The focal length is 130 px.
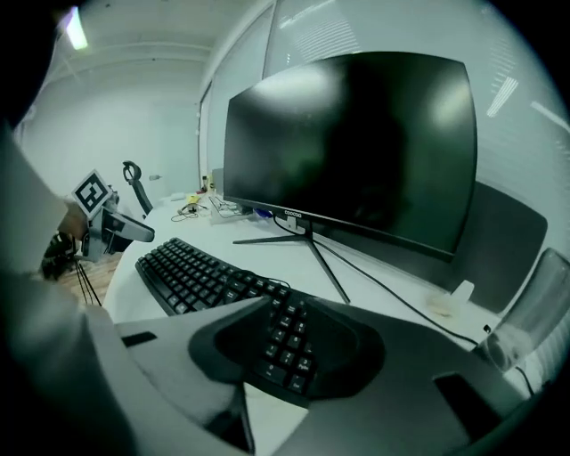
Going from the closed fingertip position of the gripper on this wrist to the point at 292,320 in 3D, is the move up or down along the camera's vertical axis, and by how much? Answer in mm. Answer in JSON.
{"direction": "down", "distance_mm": 63}

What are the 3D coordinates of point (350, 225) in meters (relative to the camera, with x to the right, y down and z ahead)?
(0.114, -0.006, 0.228)

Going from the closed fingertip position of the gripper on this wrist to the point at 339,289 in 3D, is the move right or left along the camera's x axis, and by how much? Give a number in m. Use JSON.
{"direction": "right", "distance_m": 0.106}

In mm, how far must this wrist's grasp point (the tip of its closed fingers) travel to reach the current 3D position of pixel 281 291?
96

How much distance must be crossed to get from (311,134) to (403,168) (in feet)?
0.567

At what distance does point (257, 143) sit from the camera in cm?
30.7

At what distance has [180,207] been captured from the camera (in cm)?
75.1

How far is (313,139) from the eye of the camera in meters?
0.226

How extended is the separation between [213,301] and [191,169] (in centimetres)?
275.5

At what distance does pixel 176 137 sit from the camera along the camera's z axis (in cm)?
167.3

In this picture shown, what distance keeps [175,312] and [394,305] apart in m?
0.367

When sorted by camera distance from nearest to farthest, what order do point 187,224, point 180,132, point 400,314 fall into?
point 400,314
point 187,224
point 180,132

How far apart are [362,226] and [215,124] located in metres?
1.667

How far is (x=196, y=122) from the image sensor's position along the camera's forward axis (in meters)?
1.745

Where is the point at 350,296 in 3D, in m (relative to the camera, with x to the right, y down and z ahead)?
(0.118, 0.124, 0.221)

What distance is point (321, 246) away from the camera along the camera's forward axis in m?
0.375

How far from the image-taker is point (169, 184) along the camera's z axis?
1.912 meters

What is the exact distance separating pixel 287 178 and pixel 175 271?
296 millimetres

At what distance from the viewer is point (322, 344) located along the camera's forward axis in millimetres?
80

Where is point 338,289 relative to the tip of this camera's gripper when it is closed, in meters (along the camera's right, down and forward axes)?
(0.105, 0.059, 0.126)

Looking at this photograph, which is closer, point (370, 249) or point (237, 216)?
point (370, 249)

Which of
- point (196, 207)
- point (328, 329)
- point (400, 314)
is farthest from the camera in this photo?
point (196, 207)

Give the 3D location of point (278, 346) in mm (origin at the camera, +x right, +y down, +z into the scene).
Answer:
(-10, 133, 123)

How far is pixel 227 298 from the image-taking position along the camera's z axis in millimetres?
172

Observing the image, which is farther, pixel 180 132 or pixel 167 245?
pixel 180 132

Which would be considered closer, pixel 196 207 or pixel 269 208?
pixel 269 208

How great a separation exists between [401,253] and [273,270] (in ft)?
0.983
